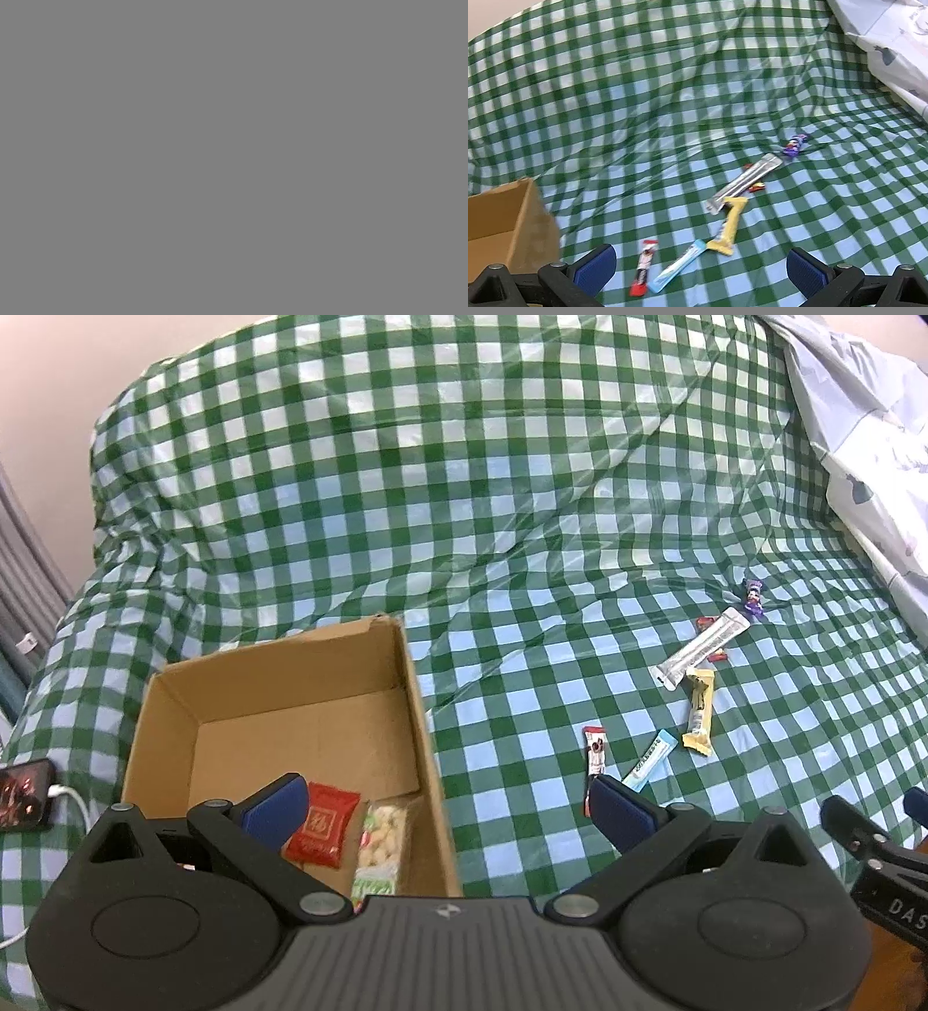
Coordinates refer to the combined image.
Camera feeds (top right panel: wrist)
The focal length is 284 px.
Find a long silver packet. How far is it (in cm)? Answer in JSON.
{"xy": [744, 181], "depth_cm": 50.6}
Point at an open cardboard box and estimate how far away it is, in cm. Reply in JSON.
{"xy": [527, 224], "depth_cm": 36.4}
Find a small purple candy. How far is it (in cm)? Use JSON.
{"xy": [795, 147], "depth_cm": 55.6}
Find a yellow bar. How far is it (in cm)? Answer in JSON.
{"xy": [729, 229], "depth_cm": 41.8}
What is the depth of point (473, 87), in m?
0.54
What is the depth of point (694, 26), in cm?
60.6
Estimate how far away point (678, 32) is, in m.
0.60
